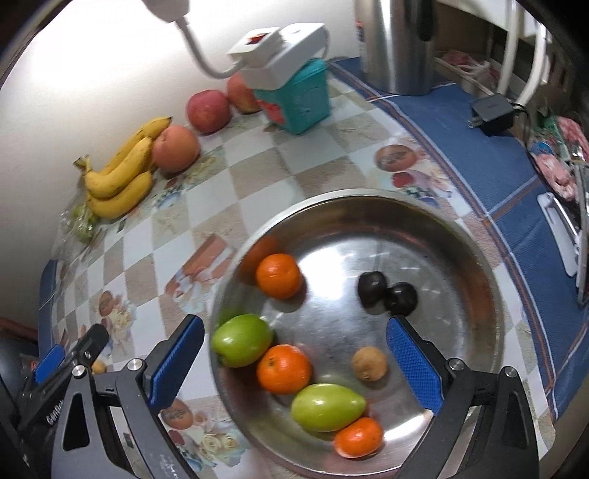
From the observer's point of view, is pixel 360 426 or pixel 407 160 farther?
pixel 407 160

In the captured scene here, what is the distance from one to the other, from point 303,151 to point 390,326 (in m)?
0.21

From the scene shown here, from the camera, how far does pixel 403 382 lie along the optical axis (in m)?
0.14

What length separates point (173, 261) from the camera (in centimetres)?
23.6

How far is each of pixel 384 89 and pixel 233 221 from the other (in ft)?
0.98

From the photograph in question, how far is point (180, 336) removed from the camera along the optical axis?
83 mm

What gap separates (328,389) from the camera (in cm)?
13.6

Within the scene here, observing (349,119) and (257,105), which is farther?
(257,105)

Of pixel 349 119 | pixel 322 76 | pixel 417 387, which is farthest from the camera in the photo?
pixel 349 119

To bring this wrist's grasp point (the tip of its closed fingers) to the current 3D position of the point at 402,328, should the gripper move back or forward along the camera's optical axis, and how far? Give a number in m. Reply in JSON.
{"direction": "back", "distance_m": 0.037}

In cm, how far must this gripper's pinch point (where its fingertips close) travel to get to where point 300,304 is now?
5.9

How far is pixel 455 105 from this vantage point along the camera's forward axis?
22.4cm

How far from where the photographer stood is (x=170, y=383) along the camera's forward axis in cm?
6.5

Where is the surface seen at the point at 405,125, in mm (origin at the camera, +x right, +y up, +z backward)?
(142, 162, -226)

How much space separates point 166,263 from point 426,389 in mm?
270

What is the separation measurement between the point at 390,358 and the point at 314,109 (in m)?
0.28

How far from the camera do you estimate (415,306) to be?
5.86 inches

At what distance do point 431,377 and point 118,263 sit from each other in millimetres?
374

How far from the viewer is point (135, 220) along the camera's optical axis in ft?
0.92

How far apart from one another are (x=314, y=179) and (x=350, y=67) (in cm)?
29.2

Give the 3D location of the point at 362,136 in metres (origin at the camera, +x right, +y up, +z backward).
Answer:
(0.083, 0.140, -0.234)

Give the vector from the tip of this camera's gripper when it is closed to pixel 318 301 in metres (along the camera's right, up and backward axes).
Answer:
(0.020, -0.003, -0.056)

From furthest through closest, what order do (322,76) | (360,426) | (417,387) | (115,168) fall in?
(115,168) > (322,76) > (360,426) > (417,387)

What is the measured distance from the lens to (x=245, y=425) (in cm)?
13.2

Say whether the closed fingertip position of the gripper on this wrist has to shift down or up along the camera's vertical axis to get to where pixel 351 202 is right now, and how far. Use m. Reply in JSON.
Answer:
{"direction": "up", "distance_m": 0.078}

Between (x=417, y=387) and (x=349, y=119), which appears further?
(x=349, y=119)

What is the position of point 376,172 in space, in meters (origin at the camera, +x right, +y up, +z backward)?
(0.086, 0.084, -0.213)
